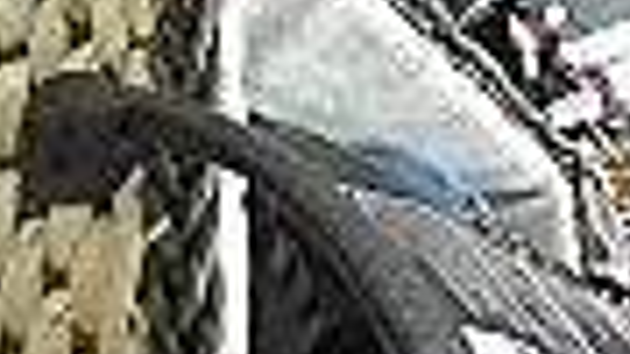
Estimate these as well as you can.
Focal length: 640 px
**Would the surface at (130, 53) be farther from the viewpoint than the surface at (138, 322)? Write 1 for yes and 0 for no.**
1

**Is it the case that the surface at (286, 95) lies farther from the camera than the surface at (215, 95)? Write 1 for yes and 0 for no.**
1

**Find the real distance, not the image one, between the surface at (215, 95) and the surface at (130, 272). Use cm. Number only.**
4.1

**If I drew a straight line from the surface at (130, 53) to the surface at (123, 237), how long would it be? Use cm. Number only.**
4.4

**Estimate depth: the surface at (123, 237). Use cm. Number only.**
12.1

